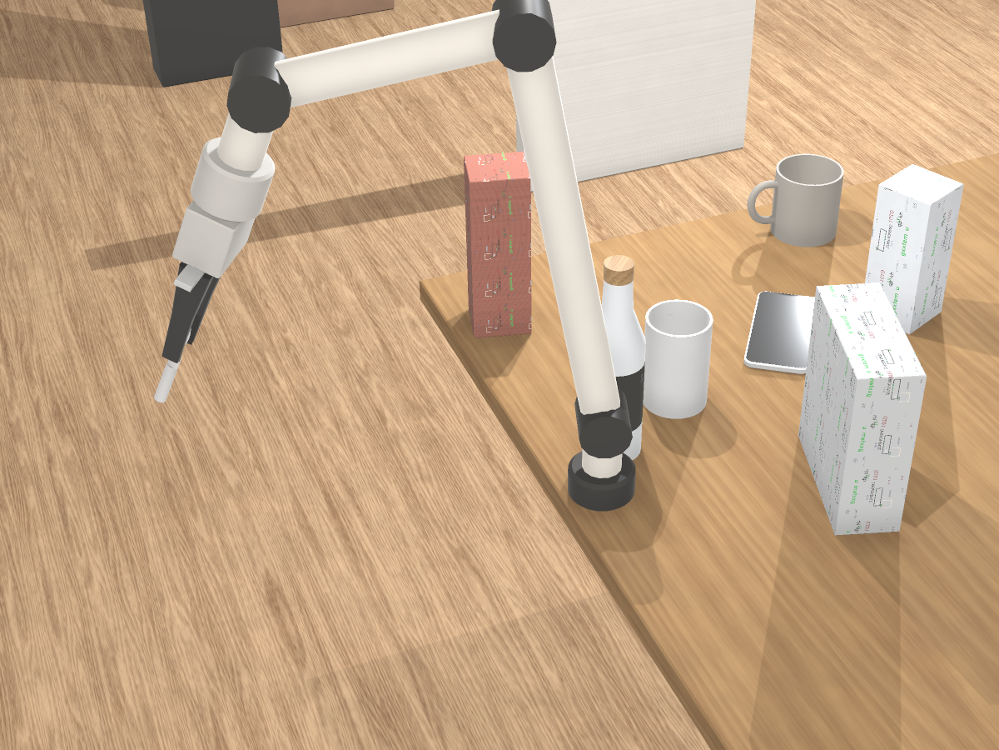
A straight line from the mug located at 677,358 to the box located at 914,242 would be 0.33 meters long.
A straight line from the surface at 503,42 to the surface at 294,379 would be 1.66 meters long.
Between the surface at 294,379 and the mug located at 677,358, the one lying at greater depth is the surface at 294,379.
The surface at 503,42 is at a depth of 1.30 meters.
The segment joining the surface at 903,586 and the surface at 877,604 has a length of 0.04 meters.
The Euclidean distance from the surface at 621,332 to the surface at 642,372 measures 0.06 meters.
